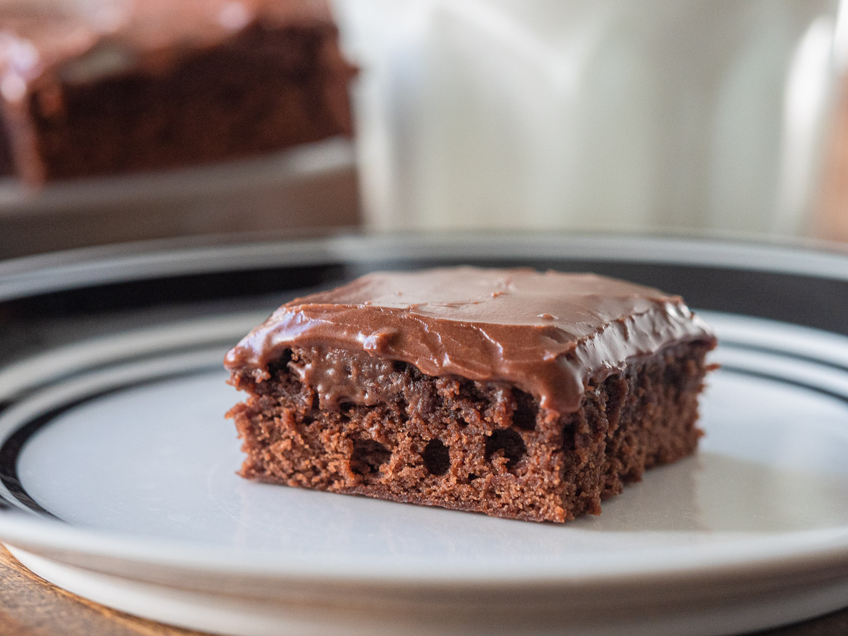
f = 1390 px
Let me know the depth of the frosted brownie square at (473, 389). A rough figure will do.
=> 0.21 m
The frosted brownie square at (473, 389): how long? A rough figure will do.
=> 0.07 m
